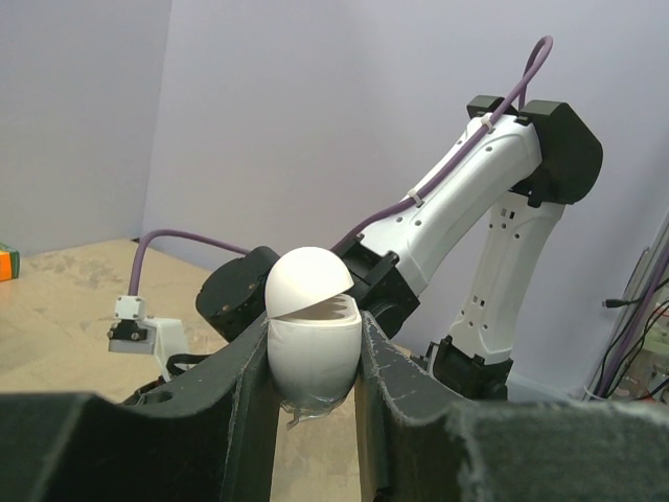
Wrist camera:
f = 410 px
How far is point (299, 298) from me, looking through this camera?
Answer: Roughly 12.1 cm from the viewpoint.
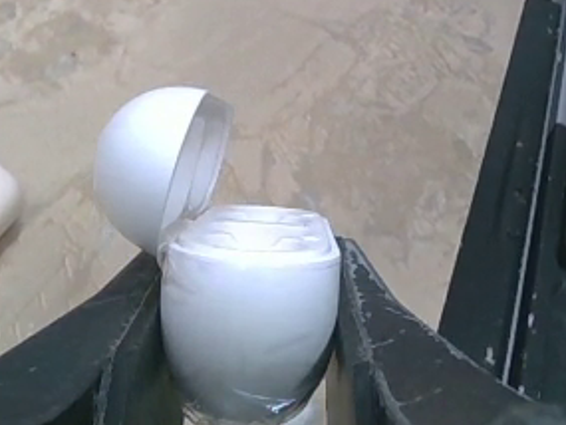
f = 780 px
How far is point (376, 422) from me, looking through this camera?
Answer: Roughly 7.1 cm from the viewpoint.
